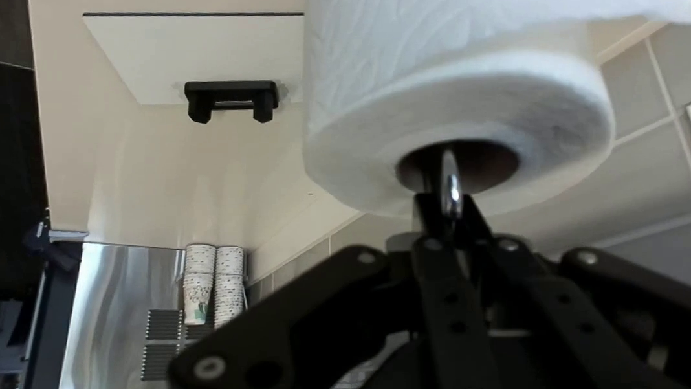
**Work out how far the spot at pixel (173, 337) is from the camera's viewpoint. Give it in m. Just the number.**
1.462

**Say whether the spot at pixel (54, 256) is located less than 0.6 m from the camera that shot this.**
No.

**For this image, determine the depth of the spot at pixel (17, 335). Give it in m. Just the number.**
5.424

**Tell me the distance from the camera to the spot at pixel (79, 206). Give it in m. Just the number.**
1.196

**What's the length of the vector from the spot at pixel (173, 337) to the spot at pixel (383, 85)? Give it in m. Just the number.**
1.513

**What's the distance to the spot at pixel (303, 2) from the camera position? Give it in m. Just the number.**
0.578

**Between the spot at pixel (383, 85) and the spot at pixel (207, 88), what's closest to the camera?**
spot at pixel (383, 85)

